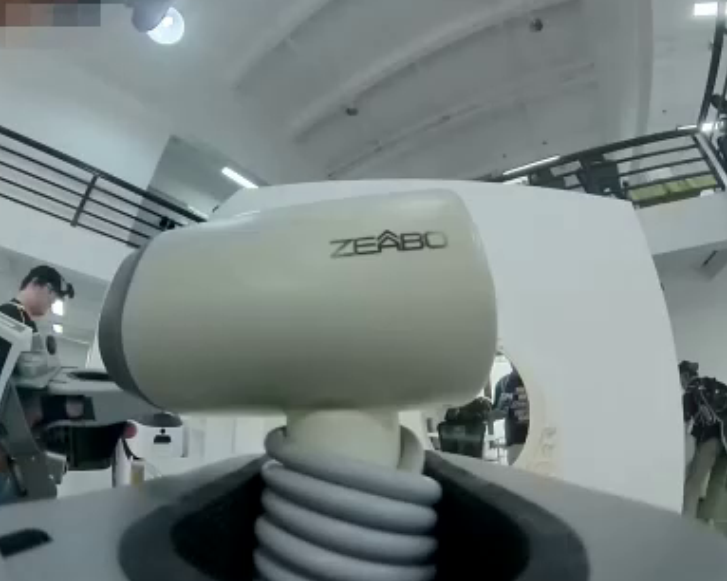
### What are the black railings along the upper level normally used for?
They keep people from falling off the edge of the raised floor.

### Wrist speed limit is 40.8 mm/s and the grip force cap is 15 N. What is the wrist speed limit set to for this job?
The wrist speed limit is set to 40.8 mm/s.

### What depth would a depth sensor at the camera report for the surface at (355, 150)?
Depth: 5.52 metres.

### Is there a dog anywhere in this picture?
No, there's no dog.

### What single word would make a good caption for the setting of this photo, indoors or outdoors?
Indoors

